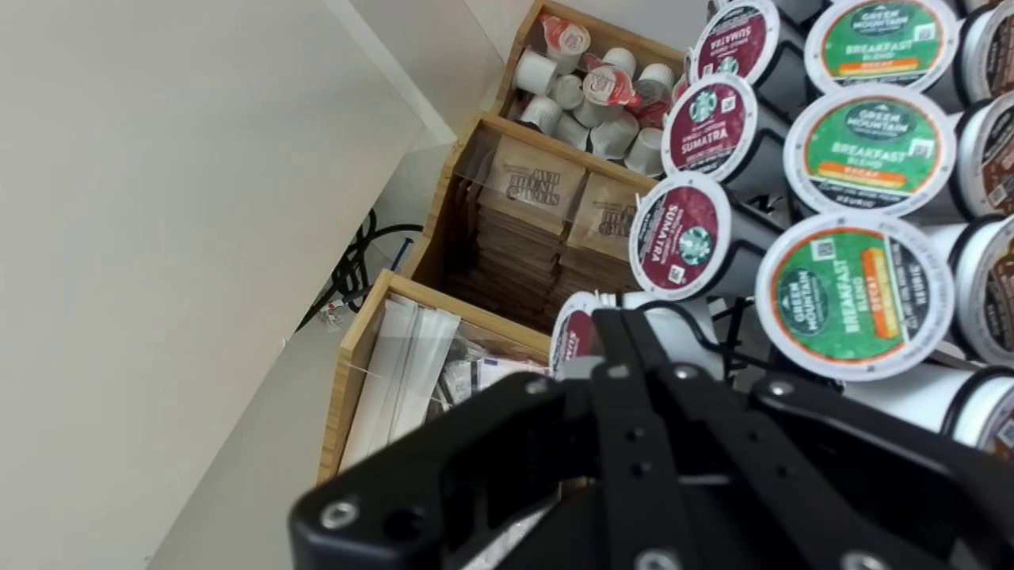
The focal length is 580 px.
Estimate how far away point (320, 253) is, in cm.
40.8
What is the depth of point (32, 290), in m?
0.286
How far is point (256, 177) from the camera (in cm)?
37.2
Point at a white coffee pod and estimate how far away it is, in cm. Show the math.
Pixel: (536, 68)
Edge pixels: (516, 66), (553, 79)
Span in the image = sqrt((553 - 516)**2 + (79 - 66)**2) = 39 px
True span ~ 3.0 cm
Depth = focal length * true span / span in the image = 580 * 3.0 / 39 = 44.6 cm
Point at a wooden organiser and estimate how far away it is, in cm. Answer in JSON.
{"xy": [487, 329], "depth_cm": 33.7}
